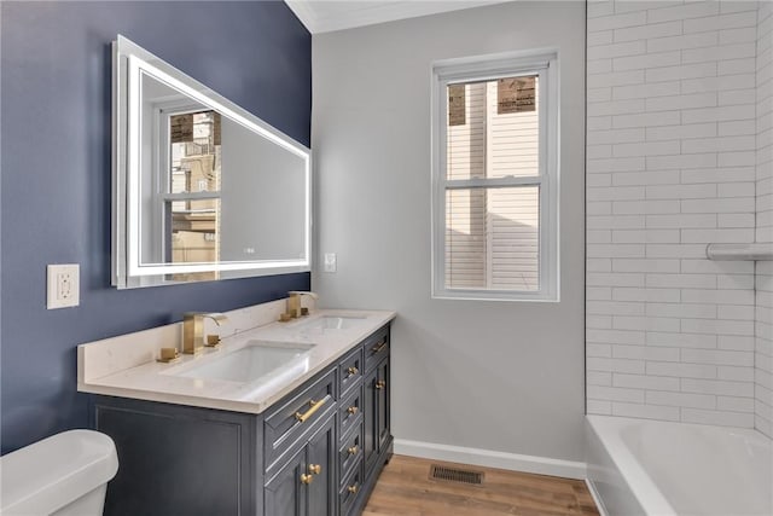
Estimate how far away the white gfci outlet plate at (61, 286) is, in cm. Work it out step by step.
Edges: (63, 264), (63, 308)
Real size ≈ 12.6 cm
Size in the image = 308 - 264 = 44 px
Focal length ≈ 390 px
Distance = focal length * real size / size in the image = 390 * 12.6 / 44 = 111.7 cm
